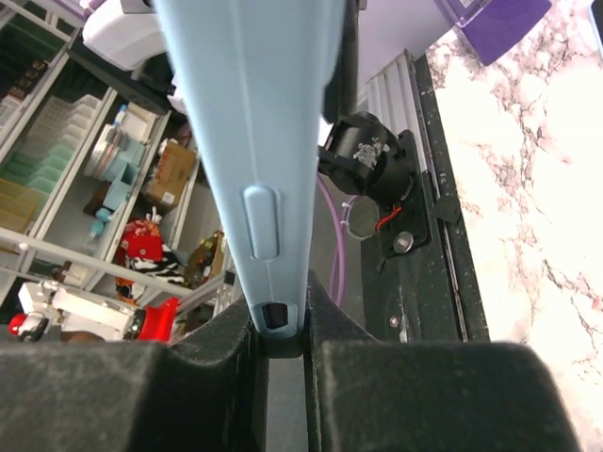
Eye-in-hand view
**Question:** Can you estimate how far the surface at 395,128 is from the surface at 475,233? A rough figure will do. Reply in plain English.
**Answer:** The distance is about 25 centimetres.

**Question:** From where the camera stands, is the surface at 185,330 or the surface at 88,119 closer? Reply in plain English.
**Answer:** Looks like the surface at 185,330.

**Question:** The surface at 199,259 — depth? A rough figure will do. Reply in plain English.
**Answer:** I'd say 233 centimetres.

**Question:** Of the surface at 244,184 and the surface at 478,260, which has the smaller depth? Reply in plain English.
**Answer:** The surface at 244,184 is nearer.

